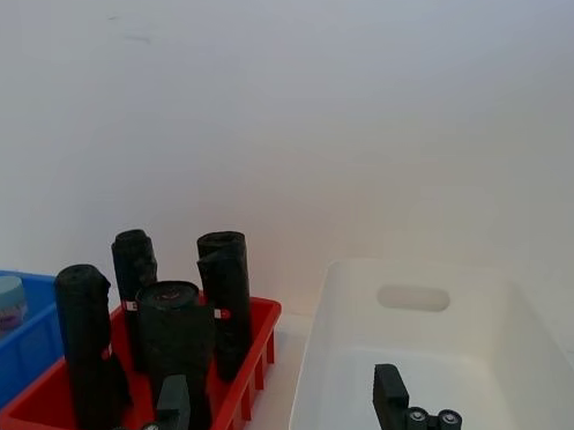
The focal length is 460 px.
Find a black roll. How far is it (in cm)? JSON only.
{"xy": [222, 250], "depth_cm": 42.7}
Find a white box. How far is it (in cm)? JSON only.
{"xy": [471, 350], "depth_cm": 50.3}
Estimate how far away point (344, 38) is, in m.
0.482
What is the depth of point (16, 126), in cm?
63.8
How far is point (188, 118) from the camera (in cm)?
56.5
